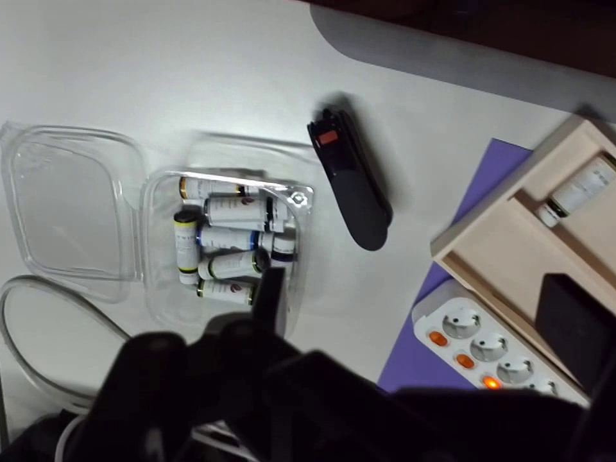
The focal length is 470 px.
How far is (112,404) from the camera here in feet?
0.294

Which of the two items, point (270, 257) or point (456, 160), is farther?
point (270, 257)

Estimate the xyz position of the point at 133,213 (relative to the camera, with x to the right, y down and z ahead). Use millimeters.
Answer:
(-183, -18, 503)

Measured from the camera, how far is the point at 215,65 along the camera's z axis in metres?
0.429

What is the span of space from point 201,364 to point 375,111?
35.9 cm

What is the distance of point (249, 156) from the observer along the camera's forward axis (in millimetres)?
462

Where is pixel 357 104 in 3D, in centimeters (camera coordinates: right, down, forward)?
(4.6, -11.6, 42.9)

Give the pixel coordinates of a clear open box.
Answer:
[160,308]

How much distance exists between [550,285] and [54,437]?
65.5cm

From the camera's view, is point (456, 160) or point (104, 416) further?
point (456, 160)

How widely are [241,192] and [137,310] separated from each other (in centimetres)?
21.4

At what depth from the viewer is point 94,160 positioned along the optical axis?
1.581 feet

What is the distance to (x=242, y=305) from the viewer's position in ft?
1.730

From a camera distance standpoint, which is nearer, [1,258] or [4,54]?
[4,54]

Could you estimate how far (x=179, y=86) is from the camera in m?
0.440

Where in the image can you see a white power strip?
(450, 308)

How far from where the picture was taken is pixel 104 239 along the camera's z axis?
52.0 centimetres

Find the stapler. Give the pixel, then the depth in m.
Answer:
[355,188], 0.405 m

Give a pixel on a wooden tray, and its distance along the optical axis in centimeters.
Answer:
(561, 240), 44.1 centimeters

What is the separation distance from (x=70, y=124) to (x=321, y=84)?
0.816ft

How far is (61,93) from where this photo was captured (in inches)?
17.97
